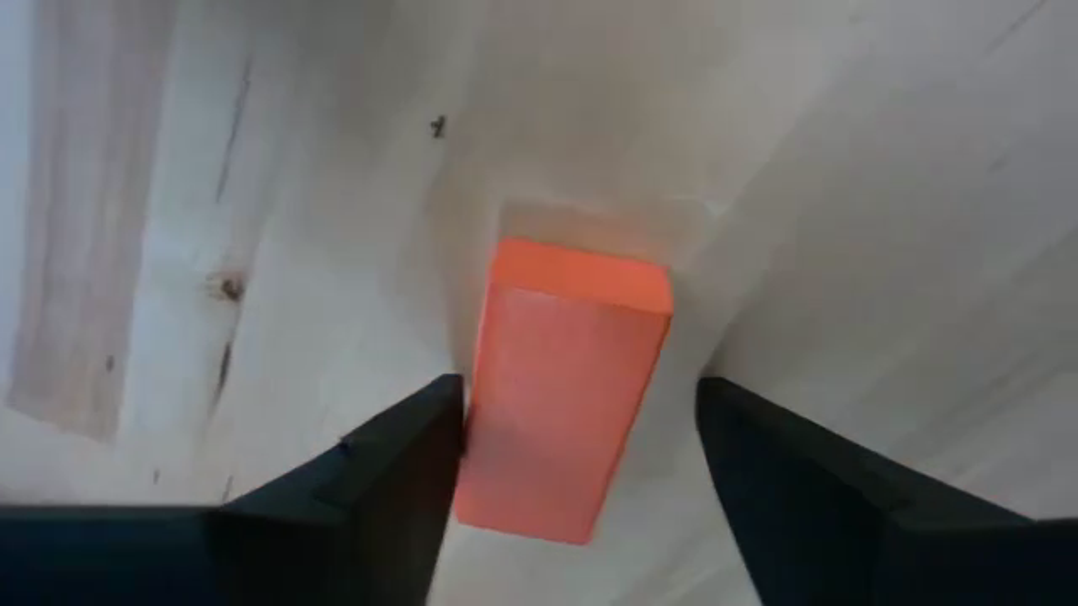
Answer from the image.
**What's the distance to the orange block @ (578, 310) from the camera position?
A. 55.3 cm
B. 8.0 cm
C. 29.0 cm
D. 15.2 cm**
B. 8.0 cm

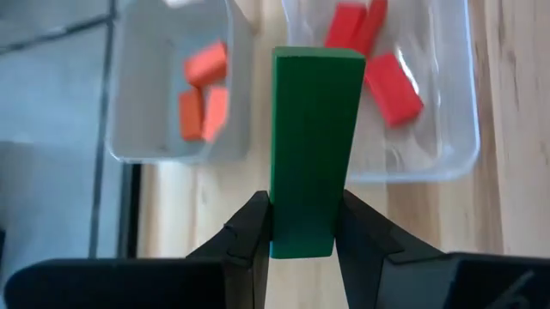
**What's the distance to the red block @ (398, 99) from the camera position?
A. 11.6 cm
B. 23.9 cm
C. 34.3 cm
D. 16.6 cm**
B. 23.9 cm

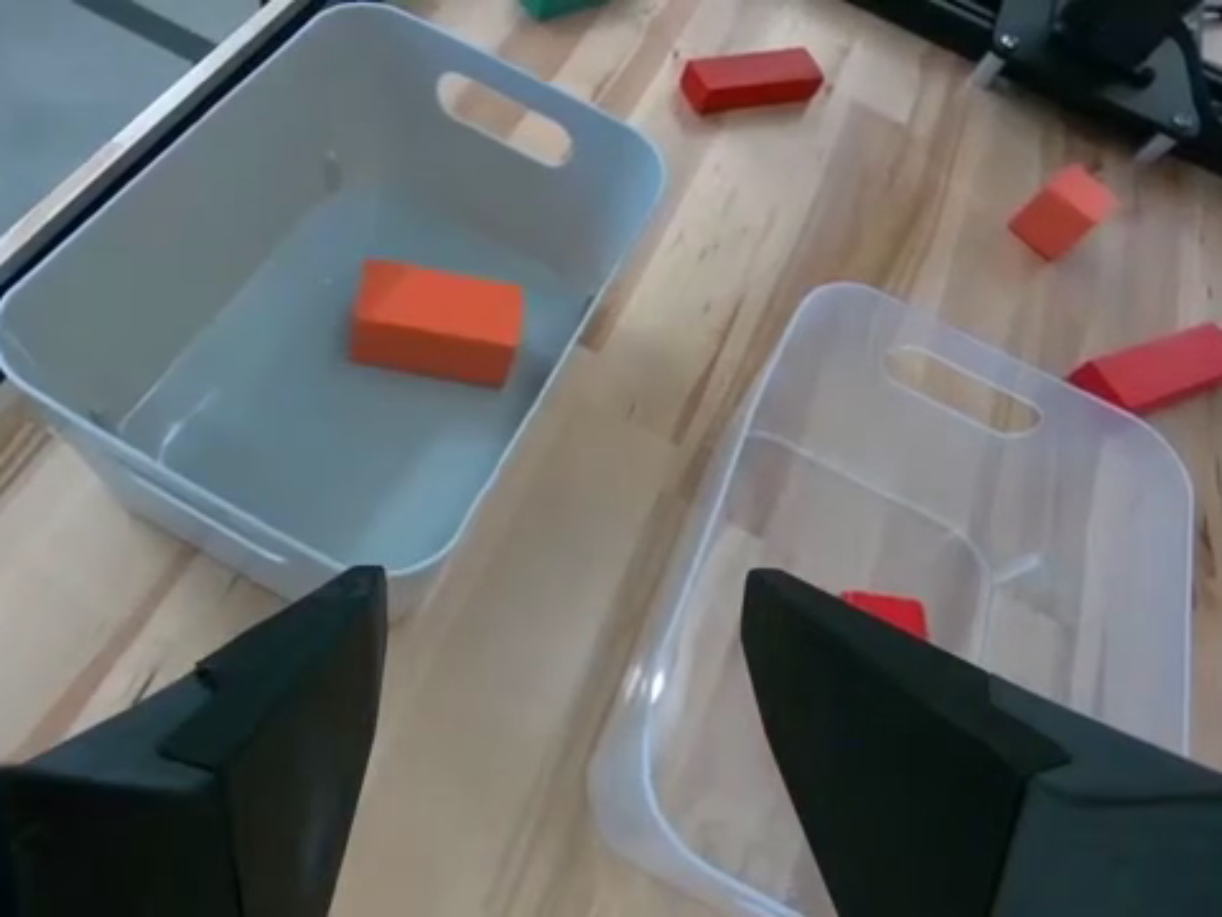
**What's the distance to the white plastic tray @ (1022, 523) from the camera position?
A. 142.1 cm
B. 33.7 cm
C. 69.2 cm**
B. 33.7 cm

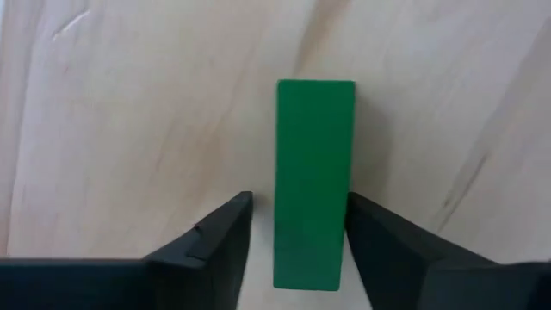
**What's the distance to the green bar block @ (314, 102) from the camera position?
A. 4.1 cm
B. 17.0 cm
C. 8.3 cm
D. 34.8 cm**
C. 8.3 cm

